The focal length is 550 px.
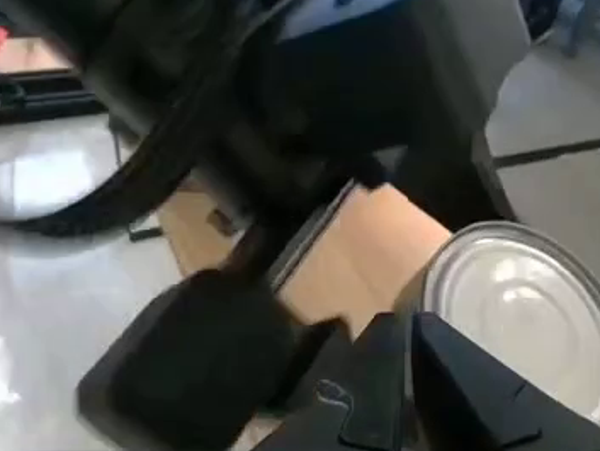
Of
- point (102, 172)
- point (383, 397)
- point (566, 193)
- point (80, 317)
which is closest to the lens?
point (383, 397)

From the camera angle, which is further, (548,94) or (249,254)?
(548,94)

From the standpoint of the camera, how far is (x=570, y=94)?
276.5 cm

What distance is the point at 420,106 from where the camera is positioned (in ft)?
0.416

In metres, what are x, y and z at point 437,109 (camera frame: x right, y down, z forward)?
(0.032, -0.027, 0.126)

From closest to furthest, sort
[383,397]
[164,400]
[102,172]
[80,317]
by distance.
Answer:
1. [383,397]
2. [164,400]
3. [80,317]
4. [102,172]

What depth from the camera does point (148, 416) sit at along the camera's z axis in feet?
0.370

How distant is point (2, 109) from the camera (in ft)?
2.068

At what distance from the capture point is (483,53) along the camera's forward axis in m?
0.123

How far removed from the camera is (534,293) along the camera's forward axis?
0.183 metres

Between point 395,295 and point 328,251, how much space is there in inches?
1.90

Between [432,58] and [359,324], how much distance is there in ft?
0.642

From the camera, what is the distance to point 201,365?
4.72 inches

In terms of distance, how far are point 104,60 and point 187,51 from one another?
0.022 meters

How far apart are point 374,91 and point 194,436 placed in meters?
0.085

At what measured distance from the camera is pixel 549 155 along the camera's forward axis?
7.617 ft

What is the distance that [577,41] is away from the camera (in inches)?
127.77

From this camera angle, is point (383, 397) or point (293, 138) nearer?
point (383, 397)

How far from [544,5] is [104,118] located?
10.620 ft

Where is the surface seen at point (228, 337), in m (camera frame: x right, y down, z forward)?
(-0.015, 0.025, 0.124)

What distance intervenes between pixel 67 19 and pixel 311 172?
0.232 ft

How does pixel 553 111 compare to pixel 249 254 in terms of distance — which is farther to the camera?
pixel 553 111

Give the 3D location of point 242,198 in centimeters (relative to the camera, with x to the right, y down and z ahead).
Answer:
(-1.5, -0.7, 15.7)
